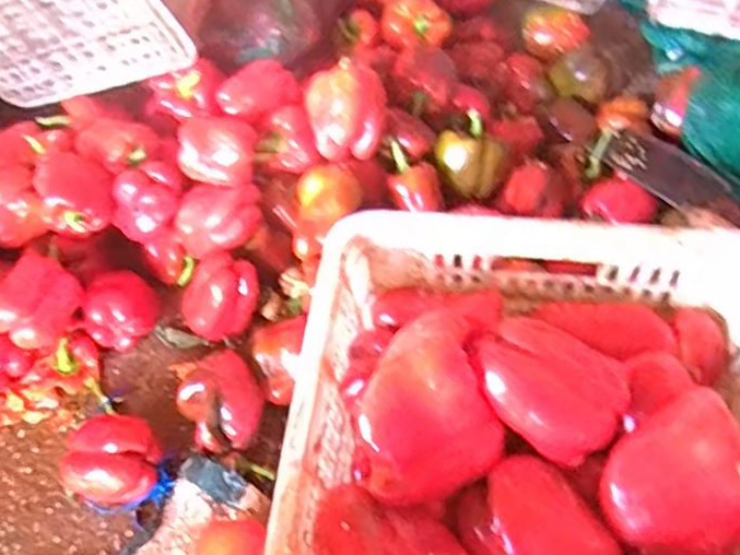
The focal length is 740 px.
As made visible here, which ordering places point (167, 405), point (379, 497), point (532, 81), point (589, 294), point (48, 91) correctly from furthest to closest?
1. point (532, 81)
2. point (48, 91)
3. point (167, 405)
4. point (589, 294)
5. point (379, 497)

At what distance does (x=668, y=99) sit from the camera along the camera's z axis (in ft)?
3.59

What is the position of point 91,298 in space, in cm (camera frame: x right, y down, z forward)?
(-35.9, 2.7, 95.1)

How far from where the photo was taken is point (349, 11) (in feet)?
4.06

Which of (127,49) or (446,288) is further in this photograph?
(127,49)

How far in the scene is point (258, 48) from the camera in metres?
1.09

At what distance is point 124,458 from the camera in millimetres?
800

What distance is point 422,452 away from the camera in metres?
0.55

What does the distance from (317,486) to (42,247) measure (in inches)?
22.10

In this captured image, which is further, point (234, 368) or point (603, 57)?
point (603, 57)

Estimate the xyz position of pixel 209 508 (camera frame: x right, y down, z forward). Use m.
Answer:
(-0.179, 0.258, 0.825)

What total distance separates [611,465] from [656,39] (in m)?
0.86

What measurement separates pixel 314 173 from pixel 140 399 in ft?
1.21

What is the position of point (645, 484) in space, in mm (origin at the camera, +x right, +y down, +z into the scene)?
(196, 147, 530)

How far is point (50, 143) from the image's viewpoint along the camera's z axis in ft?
3.29

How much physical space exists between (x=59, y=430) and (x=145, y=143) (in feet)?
1.27

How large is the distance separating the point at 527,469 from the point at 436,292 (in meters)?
0.19

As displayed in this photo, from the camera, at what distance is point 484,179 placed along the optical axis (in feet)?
3.35

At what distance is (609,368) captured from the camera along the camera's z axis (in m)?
0.58

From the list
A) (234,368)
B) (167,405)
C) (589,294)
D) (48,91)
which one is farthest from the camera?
(48,91)

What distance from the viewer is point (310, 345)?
1.837 ft

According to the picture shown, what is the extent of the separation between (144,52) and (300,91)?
0.21 metres

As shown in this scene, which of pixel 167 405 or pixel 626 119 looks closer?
pixel 167 405
